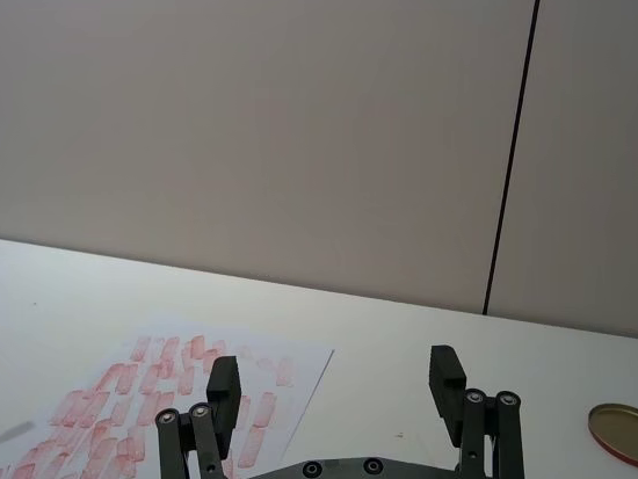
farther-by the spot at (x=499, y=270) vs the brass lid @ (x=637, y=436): 13.7 cm
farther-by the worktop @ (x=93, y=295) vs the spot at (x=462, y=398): 39.6 cm
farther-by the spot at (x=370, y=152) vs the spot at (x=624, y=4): 11.1 cm
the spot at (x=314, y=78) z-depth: 47.5 cm
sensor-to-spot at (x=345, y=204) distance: 51.6 cm
